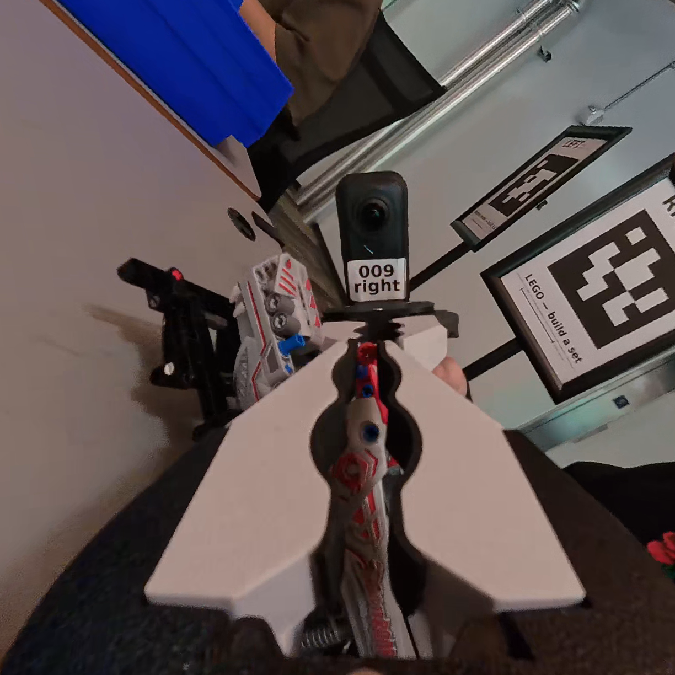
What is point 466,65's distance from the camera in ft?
11.962

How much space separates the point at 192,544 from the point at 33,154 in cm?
25.5

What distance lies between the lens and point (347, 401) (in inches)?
5.00

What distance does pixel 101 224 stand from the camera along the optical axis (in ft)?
0.865

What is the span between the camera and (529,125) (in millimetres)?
3329

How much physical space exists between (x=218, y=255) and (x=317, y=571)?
12.77 inches

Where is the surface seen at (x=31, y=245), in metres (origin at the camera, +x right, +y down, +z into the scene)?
(-0.132, -0.037, 0.212)

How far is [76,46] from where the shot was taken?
368 mm

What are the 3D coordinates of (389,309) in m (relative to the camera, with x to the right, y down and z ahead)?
(0.034, -0.014, 0.275)

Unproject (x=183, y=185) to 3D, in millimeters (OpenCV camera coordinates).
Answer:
(-119, -115, 382)

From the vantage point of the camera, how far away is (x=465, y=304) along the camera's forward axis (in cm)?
304.9

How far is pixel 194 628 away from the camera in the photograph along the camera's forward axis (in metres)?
0.057

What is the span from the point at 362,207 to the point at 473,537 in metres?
0.253

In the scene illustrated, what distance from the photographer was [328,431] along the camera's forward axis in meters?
0.099

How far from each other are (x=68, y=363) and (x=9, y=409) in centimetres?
3.4

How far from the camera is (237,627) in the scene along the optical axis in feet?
0.186
